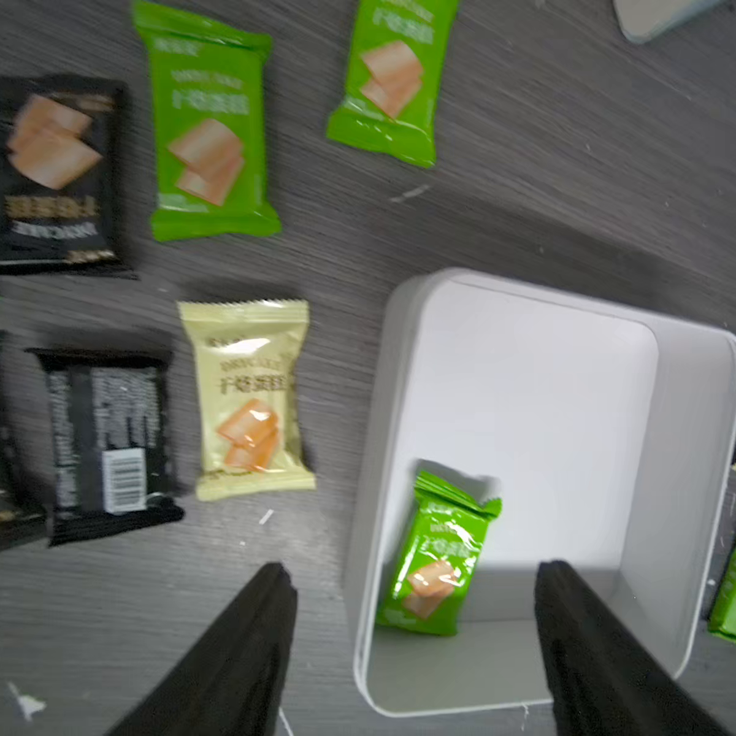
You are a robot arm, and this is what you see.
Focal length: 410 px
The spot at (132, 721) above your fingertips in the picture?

no

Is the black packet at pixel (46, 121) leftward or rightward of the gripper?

left

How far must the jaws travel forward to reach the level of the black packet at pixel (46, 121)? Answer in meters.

0.120 m

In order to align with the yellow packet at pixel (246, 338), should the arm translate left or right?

left

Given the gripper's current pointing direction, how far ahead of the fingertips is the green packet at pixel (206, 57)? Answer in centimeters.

14.5 cm

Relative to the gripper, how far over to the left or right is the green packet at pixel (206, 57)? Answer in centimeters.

left 8.1 cm

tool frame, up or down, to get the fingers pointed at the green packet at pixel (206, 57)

up

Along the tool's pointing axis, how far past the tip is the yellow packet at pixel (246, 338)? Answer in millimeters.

110 mm

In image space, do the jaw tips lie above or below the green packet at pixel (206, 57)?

below

